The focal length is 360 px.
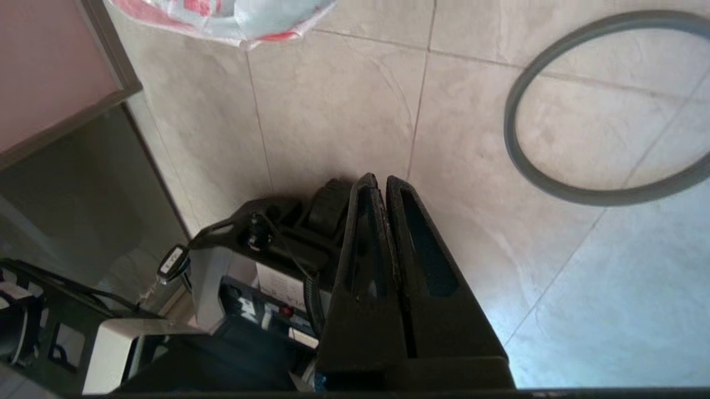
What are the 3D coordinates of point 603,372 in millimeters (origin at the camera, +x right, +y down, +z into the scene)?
(547, 380, 784)

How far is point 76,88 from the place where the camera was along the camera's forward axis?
2.178ft

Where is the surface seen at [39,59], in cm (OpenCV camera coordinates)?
(-53.0, -23.8, 59.6)

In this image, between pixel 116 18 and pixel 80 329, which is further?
pixel 116 18

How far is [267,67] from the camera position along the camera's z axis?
0.596 metres

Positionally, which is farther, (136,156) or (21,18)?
(136,156)

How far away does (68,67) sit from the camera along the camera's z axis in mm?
641

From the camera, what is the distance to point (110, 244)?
3.017ft

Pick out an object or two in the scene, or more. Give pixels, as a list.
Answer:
- grey hoop (599, 196)

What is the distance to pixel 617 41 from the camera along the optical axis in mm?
387

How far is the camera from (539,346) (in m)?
0.811

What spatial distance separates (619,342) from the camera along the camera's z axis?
2.300 feet

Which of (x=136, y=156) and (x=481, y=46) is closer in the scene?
(x=481, y=46)

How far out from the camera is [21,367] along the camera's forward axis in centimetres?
52.7

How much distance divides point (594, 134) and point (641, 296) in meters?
0.337

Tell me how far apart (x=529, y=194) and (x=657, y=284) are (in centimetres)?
26.4

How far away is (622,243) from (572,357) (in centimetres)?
37.5

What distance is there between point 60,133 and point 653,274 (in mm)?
1050
